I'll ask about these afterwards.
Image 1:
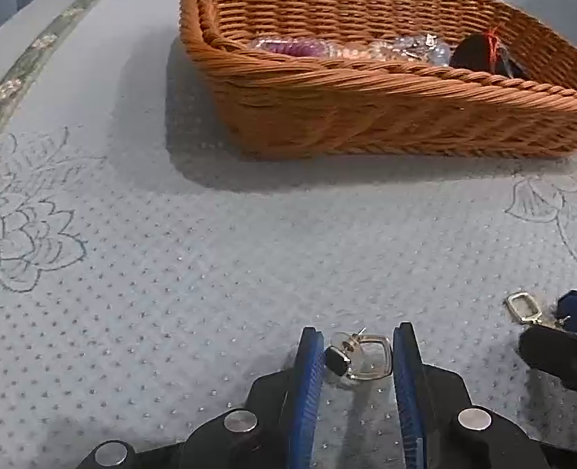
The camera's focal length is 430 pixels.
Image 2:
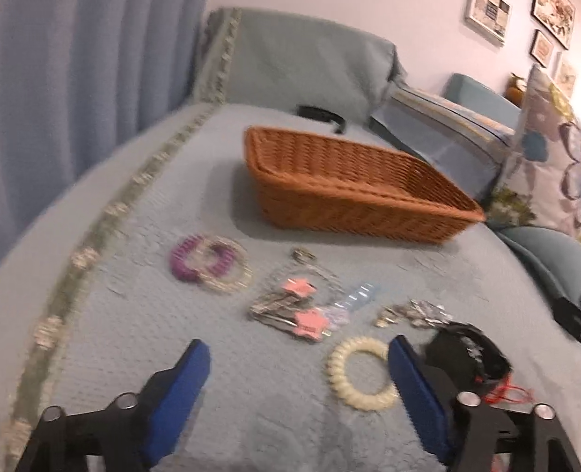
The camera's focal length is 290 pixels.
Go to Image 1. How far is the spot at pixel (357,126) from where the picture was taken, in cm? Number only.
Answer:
18.8
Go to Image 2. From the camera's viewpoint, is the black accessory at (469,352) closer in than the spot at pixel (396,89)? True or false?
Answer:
True.
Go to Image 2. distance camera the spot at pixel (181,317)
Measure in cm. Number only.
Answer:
18.4
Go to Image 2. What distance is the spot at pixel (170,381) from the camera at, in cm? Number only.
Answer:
7.5
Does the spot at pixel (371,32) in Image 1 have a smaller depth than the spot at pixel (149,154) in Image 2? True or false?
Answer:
True.
